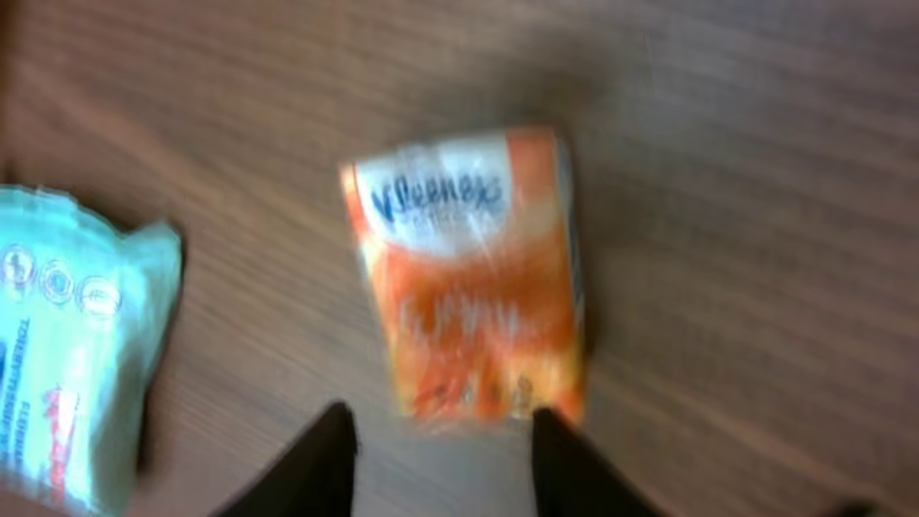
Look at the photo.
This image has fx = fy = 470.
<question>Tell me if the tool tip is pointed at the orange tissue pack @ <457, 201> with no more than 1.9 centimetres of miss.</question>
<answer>no</answer>
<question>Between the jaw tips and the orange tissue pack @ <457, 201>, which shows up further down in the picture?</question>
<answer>the jaw tips</answer>
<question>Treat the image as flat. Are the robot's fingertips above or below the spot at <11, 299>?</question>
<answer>below</answer>
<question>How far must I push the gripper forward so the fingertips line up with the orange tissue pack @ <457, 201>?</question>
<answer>approximately 2.9 centimetres</answer>
